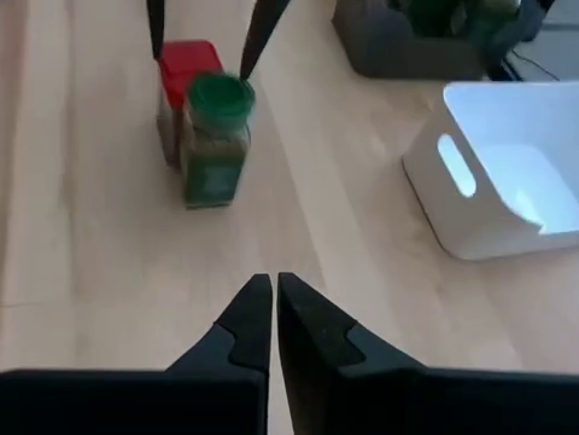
Question: To push the white bin seen at x=512, y=156 off the farther of the photo's left and right edges, which side of it do I poke, left or right?
Answer: right

Question: Would cropping away the left half of this picture keep the white bin seen at x=512, y=156 in view?
Answer: yes

